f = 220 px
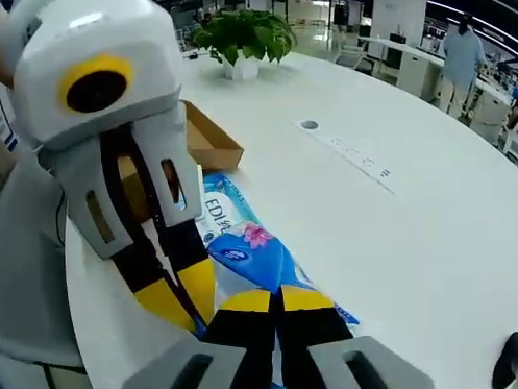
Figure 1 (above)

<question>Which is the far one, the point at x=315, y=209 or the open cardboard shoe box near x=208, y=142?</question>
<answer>the open cardboard shoe box near x=208, y=142</answer>
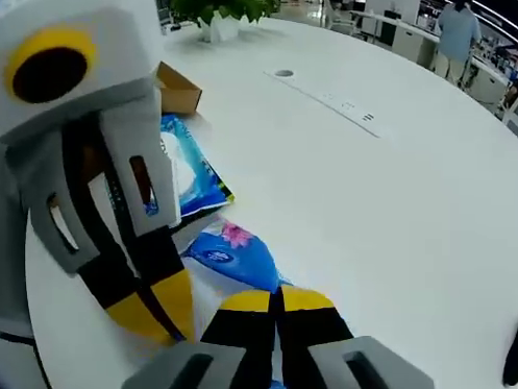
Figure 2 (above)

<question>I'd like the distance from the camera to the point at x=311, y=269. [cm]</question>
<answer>18 cm</answer>
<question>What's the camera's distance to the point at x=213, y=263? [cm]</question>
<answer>14 cm</answer>
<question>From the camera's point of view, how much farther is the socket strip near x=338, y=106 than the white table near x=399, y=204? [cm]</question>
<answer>12 cm</answer>
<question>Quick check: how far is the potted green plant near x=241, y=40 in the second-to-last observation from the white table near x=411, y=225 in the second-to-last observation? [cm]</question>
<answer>71 cm</answer>
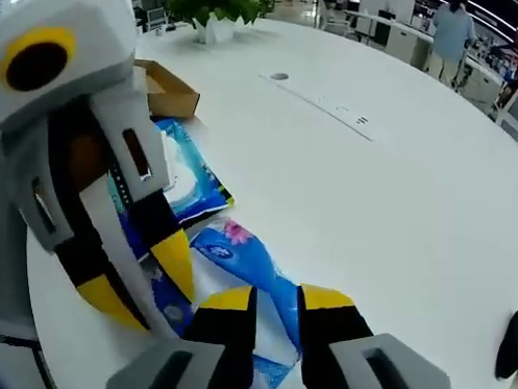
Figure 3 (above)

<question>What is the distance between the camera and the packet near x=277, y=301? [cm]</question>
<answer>12 cm</answer>
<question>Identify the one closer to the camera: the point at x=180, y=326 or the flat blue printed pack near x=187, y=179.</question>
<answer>the point at x=180, y=326</answer>
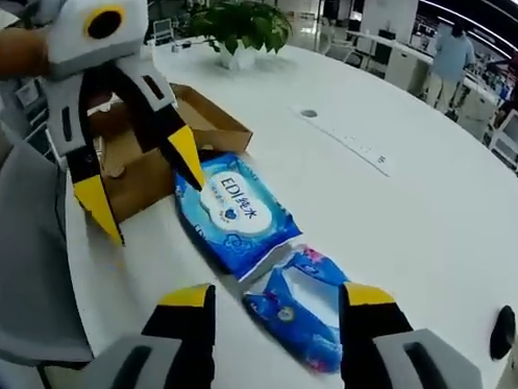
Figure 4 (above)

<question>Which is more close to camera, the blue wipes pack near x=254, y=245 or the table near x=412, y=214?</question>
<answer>the blue wipes pack</answer>
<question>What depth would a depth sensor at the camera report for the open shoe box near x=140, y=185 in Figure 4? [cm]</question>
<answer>29 cm</answer>
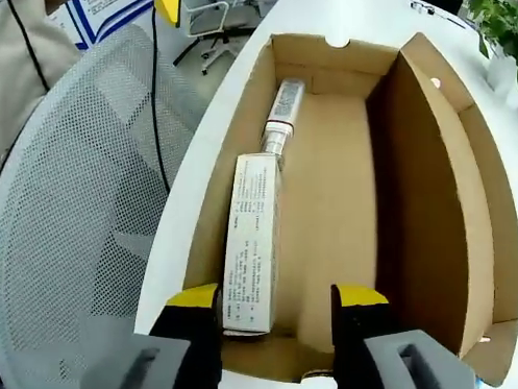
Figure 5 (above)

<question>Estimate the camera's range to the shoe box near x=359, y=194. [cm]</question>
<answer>20 cm</answer>
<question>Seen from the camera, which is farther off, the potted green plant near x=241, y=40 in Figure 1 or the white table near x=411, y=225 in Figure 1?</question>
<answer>the potted green plant</answer>
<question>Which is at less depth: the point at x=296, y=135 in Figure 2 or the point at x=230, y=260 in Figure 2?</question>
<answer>the point at x=230, y=260 in Figure 2</answer>
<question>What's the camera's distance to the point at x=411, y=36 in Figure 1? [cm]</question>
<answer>304 cm</answer>
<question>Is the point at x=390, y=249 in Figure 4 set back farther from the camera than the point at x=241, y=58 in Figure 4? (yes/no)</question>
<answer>no</answer>
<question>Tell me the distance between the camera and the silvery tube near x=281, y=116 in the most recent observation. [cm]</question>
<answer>21 cm</answer>
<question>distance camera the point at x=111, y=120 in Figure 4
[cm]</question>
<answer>43 cm</answer>
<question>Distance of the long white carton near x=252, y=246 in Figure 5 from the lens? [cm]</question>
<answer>13 cm</answer>
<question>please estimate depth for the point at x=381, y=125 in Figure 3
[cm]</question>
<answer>32 cm</answer>
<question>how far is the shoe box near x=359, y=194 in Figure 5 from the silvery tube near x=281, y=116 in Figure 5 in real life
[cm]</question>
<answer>11 cm</answer>
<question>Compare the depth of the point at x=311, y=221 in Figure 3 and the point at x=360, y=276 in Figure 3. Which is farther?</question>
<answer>the point at x=311, y=221 in Figure 3</answer>
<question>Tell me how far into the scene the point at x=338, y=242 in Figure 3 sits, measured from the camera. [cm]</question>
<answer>20 cm</answer>
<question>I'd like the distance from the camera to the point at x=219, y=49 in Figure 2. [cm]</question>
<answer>57 cm</answer>
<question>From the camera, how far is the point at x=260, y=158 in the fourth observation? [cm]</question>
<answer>40 cm</answer>
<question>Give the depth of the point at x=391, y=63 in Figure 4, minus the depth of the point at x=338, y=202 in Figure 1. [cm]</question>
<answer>186 cm</answer>
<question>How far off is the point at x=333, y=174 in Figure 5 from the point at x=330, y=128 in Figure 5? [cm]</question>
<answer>6 cm</answer>
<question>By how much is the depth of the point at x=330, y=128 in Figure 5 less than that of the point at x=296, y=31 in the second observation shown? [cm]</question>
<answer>50 cm</answer>
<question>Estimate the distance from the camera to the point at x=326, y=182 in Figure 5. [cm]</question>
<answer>21 cm</answer>
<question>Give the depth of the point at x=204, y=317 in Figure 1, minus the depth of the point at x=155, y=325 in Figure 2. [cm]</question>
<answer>2 cm</answer>
